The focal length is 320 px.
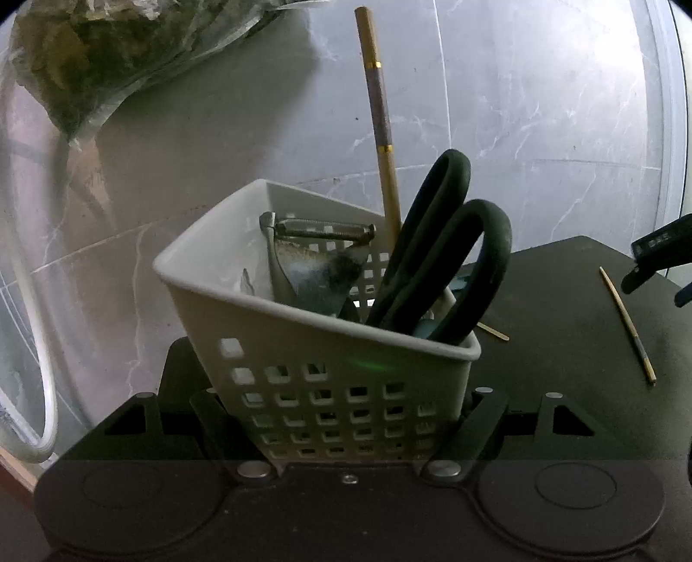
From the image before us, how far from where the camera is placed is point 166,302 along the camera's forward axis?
345 millimetres

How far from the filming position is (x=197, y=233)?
0.357 ft

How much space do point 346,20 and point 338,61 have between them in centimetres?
5.5

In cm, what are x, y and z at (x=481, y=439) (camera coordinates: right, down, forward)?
(3.1, 3.5, 6.7)

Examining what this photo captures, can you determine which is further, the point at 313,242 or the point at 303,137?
the point at 303,137

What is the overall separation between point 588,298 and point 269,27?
1.602 ft

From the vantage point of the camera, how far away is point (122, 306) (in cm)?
32.7

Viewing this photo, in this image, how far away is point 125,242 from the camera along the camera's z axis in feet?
0.978

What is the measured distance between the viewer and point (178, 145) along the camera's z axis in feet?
0.899

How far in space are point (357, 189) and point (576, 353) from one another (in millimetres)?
297

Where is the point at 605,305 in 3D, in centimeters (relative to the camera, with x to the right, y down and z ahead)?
(32.3, 1.5, 30.9)

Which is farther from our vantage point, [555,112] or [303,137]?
[555,112]

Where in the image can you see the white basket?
[329,346]

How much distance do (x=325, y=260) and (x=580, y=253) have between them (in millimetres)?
478

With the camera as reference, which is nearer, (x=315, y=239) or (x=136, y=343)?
(x=315, y=239)

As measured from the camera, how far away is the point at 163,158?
27.5cm

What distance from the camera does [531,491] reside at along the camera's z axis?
45 millimetres

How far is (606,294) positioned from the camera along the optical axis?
0.329 metres
